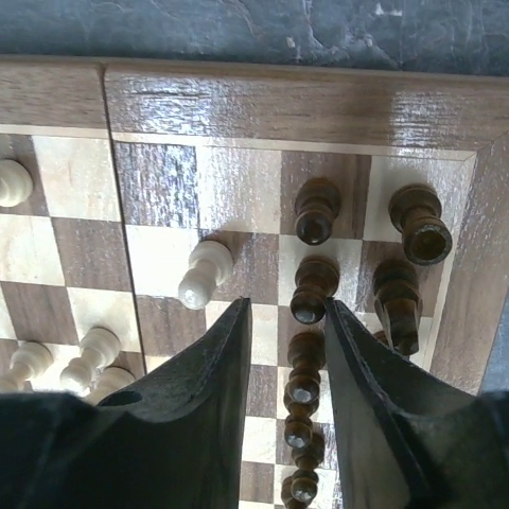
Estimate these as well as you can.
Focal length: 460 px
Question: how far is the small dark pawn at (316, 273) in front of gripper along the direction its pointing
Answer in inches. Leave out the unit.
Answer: 0.7

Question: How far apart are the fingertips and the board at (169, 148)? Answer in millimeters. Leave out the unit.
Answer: 68

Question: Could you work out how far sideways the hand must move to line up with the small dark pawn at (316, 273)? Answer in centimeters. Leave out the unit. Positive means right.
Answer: +1.0

